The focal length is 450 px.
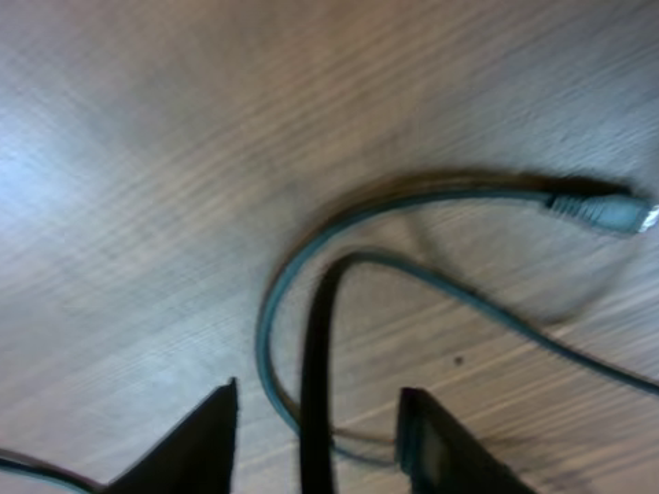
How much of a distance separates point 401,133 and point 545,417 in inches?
7.05

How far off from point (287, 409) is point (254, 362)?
0.113ft

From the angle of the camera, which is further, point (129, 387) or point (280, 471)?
point (280, 471)

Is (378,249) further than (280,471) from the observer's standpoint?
No

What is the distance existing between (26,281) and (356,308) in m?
0.13

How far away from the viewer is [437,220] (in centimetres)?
16.5

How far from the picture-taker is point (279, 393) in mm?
207

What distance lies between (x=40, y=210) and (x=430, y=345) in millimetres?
162

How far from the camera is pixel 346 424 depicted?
0.23 meters

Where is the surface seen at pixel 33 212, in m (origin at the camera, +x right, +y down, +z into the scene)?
(-0.102, -0.012, 0.151)

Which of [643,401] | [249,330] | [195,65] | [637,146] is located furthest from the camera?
[643,401]

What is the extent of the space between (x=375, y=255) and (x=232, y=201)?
2.25 inches

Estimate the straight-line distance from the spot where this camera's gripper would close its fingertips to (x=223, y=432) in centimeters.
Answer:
2.4

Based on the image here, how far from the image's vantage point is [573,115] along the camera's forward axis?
0.483 ft

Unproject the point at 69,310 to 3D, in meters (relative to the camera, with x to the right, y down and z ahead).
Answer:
(-0.103, 0.025, 0.174)

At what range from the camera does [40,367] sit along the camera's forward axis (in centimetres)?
18.9

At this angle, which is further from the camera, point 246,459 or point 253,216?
point 246,459

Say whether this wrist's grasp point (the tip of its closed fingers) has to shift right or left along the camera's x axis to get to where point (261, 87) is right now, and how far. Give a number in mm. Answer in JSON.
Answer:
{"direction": "left", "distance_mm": 19}

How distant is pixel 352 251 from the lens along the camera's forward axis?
170 mm

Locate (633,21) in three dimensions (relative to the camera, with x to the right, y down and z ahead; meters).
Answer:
(0.091, -0.068, 0.133)

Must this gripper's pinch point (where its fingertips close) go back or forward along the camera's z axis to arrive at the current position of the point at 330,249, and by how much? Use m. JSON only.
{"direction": "forward", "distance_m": 0.073}

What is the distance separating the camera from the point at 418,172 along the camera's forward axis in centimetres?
15.4

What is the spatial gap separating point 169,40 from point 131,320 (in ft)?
0.36

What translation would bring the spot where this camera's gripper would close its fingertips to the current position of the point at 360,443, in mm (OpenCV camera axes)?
(18, 69, 140)

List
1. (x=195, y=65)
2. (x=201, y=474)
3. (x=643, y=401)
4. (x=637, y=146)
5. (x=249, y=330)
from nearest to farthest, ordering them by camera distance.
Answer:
(x=201, y=474)
(x=195, y=65)
(x=637, y=146)
(x=249, y=330)
(x=643, y=401)

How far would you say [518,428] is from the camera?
0.24 metres

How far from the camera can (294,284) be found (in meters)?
0.17
